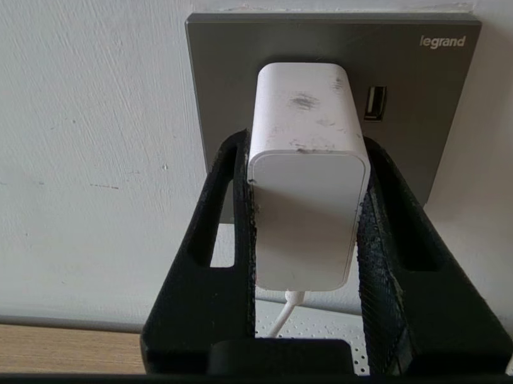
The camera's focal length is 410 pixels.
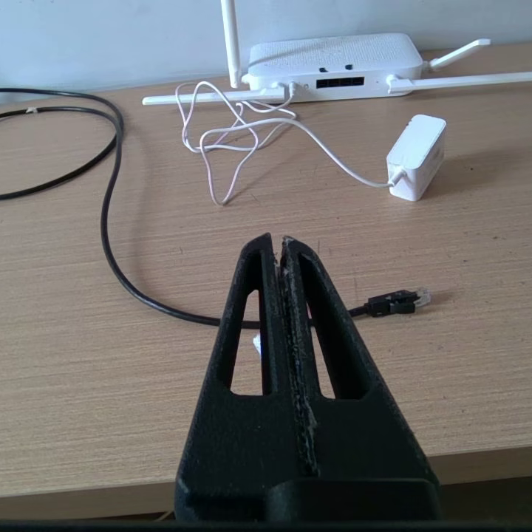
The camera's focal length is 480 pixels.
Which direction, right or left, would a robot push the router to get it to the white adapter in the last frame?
Right
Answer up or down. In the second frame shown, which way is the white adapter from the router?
Down
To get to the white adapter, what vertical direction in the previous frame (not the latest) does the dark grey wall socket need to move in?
Down
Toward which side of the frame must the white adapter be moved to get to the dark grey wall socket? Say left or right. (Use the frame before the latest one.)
Right
